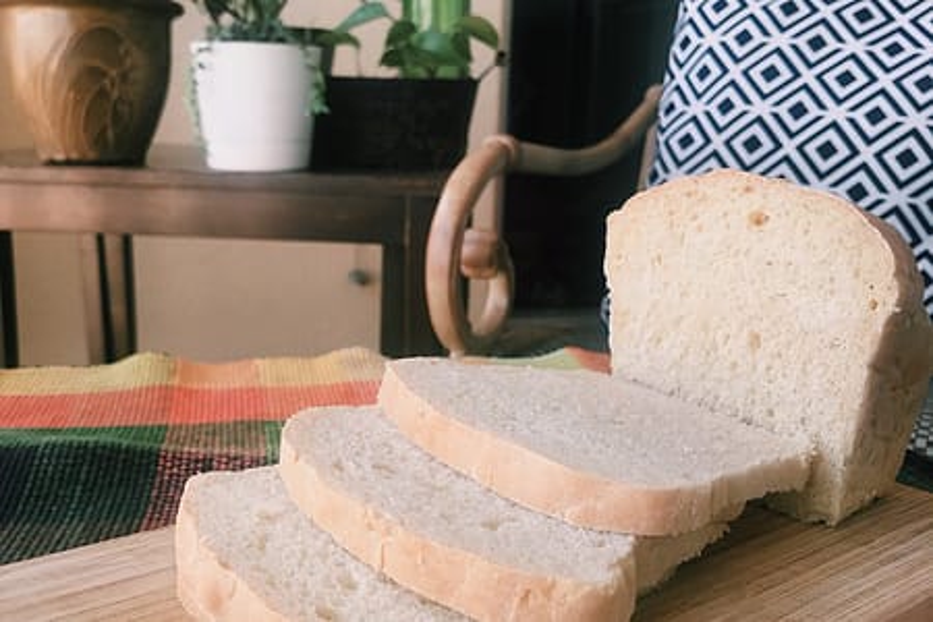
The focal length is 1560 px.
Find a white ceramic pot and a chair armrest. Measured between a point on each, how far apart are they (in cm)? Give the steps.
White ceramic pot: at (253, 104), depth ~ 142.3 cm
Chair armrest: at (488, 245), depth ~ 132.3 cm
Gap across the image ~ 25.0 cm
Depth gap = 142.3 - 132.3 = 10.0 cm
Straight-line distance = sqrt(gap across the image**2 + depth gap**2) = sqrt(25.0**2 + 10.0**2) = 26.9 cm
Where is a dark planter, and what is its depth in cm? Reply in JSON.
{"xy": [392, 123], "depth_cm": 147.2}
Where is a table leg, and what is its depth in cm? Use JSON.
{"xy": [407, 287], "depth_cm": 141.8}
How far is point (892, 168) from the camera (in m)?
1.236
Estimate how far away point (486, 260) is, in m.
1.326
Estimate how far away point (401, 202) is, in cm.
141.8
